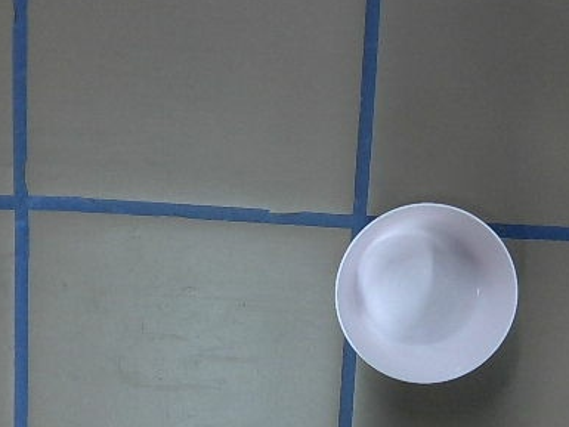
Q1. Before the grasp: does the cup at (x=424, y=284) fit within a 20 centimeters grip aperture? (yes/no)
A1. yes

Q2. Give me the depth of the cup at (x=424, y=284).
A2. 48.9 centimeters

